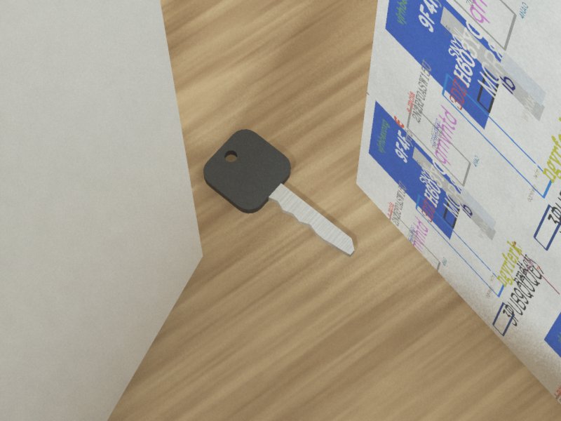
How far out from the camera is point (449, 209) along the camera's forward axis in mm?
376

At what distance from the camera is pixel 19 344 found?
0.294m

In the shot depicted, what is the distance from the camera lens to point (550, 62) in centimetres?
27.5

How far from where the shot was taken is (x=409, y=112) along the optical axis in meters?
0.355

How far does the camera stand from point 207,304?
1.363 feet

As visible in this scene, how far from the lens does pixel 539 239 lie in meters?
0.337

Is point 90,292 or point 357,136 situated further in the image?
point 357,136

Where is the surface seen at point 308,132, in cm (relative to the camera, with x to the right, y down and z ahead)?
(0.9, -2.5, 43.6)

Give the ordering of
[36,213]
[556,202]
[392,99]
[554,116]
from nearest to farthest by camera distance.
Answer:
[36,213] → [554,116] → [556,202] → [392,99]

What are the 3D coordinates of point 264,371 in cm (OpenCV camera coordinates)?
(-0.5, 4.8, 40.8)

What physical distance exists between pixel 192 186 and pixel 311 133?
41mm

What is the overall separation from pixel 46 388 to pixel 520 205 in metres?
0.122

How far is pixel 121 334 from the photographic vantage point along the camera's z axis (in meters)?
0.370

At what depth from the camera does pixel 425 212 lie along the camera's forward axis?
0.393 m

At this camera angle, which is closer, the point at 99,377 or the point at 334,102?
the point at 99,377

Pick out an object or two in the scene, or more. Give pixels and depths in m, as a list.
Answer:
- key (265, 184): 0.426 m

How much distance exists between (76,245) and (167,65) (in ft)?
0.145

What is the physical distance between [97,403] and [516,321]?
0.392 ft
